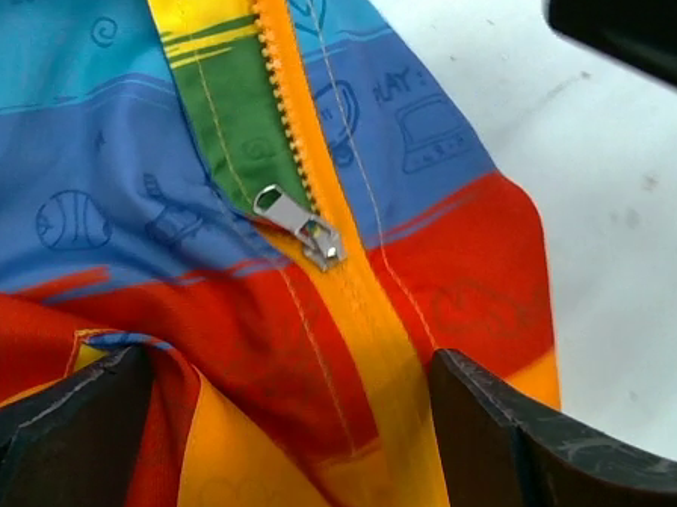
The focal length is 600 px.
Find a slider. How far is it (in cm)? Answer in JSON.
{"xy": [298, 224], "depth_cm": 14.3}
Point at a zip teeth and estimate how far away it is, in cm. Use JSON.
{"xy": [275, 77], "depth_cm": 14.4}
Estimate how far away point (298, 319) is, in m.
0.142
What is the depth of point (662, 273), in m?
0.222
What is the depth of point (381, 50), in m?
0.161
